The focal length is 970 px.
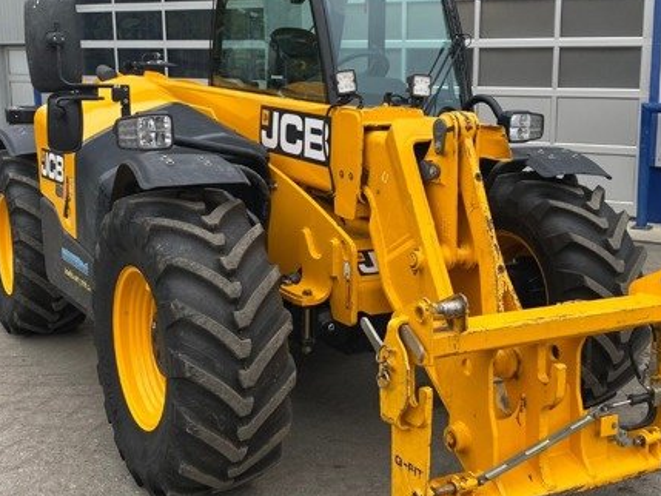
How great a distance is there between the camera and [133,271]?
3951 millimetres

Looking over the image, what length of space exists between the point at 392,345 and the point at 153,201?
1.30 m

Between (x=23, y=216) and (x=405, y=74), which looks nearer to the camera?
(x=405, y=74)

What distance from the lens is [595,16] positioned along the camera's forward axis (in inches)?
359

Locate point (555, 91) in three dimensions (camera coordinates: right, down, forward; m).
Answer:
(2.19, -1.52, 9.41)

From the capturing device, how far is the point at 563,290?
419 centimetres

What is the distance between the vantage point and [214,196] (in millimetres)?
3898

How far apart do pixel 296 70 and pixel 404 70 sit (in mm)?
498

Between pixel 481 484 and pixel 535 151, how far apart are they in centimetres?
200

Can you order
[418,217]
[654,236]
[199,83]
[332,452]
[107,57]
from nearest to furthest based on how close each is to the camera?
[418,217]
[332,452]
[199,83]
[654,236]
[107,57]

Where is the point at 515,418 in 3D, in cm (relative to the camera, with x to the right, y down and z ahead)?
(64, 58, 334)

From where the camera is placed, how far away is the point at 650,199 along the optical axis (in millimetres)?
9031

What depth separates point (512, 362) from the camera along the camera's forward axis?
3368 millimetres

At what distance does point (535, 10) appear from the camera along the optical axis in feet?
31.0

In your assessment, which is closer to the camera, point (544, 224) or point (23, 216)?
point (544, 224)

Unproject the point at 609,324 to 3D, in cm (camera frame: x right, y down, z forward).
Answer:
(96, 26, 331)

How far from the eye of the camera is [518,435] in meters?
3.34

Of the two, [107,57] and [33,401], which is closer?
[33,401]

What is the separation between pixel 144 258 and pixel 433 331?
4.05 ft

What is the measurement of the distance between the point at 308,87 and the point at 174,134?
65cm

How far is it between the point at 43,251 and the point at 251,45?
1994mm

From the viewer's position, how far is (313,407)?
4.76m

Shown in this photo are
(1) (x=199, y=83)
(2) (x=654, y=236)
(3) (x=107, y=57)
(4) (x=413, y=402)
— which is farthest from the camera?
(3) (x=107, y=57)
